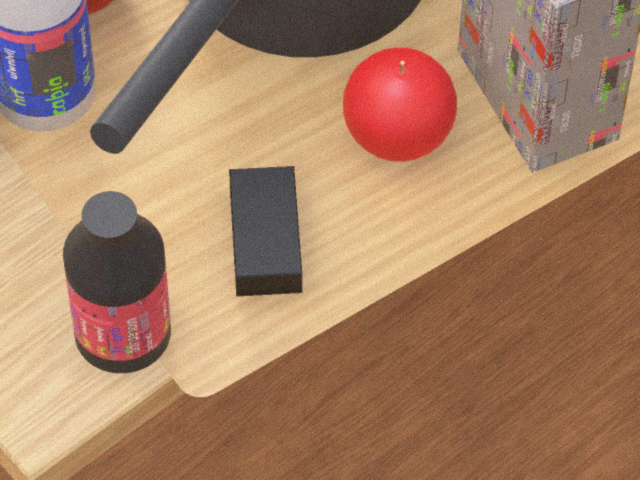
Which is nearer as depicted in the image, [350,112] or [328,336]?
[350,112]

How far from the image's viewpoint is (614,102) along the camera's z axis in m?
1.474

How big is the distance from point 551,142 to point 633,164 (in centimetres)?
79.5

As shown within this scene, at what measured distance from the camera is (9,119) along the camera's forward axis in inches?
59.64

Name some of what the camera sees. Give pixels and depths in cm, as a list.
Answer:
- box (265,231): 144.8 cm

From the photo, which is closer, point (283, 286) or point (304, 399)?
point (283, 286)

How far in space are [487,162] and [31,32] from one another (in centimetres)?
28.7

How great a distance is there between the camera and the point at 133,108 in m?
1.375

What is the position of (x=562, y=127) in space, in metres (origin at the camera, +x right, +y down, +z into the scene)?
(0.144, -0.067, 1.471)

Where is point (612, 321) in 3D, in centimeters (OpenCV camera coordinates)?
(25.6, 7.1, 217.0)

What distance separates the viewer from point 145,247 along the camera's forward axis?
1.350 m

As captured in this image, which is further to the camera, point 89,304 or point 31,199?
point 31,199

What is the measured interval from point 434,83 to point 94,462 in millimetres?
734

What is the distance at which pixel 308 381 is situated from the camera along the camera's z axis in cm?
213.4

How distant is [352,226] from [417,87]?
0.092m

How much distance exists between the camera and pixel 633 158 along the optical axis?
2263mm

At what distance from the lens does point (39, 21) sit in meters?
1.423

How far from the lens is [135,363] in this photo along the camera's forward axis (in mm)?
1415
